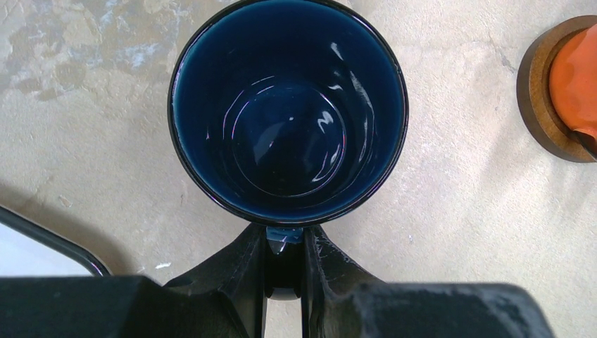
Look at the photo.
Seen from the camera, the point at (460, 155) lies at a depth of 8.6 inches.
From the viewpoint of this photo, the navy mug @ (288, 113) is 6.4 inches away.
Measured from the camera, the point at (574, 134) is 8.3 inches away.
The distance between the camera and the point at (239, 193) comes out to 5.6 inches.
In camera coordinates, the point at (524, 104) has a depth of 8.7 inches.
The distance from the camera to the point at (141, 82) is 7.8 inches.
